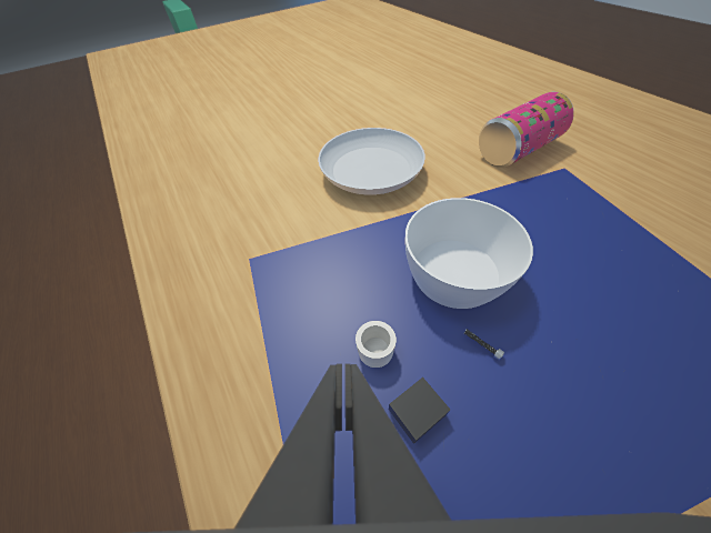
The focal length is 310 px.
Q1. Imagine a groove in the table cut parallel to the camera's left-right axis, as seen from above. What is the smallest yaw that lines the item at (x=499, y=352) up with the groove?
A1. 44°

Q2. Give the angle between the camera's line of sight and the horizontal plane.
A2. 52°

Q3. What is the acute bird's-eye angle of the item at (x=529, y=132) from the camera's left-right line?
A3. 35°

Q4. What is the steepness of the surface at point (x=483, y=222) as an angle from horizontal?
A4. 78°

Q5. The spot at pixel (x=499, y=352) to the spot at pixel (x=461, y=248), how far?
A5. 12.5 cm

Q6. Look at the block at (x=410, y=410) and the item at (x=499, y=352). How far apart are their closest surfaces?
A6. 6.2 cm

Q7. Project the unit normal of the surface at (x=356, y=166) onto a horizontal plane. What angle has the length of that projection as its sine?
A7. 0°

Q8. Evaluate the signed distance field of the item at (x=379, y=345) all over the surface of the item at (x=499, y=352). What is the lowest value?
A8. 6.7 cm

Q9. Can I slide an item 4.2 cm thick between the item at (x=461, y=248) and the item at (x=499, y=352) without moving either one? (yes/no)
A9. No

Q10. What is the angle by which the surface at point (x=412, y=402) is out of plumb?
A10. 90°

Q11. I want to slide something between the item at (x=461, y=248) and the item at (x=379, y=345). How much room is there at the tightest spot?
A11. 5.2 cm

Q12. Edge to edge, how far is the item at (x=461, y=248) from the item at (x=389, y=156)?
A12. 7.6 cm

